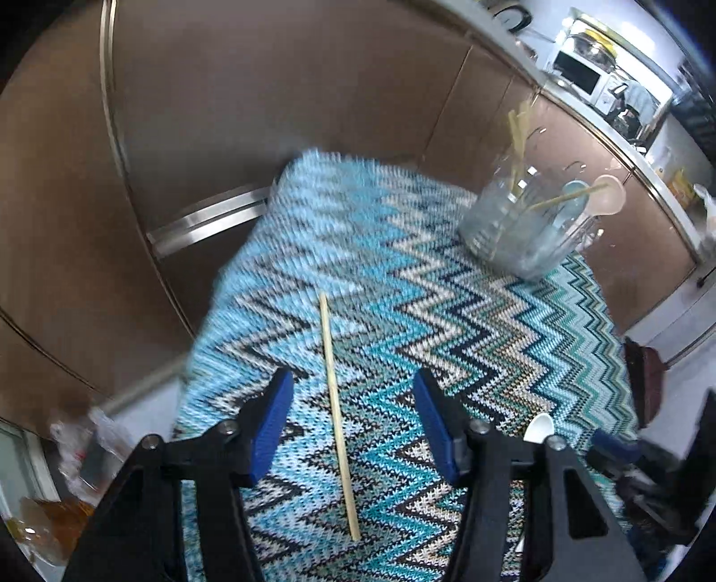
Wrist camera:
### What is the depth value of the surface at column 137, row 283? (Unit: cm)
That's 30.0 cm.

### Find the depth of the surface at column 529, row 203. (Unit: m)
Its depth is about 0.234 m.

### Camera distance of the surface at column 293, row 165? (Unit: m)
Looks like 0.342 m.

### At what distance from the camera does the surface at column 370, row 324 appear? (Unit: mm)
Approximately 229 mm.

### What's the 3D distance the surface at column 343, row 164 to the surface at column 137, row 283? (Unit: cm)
My estimate is 34.3 cm.

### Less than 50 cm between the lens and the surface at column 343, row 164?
yes

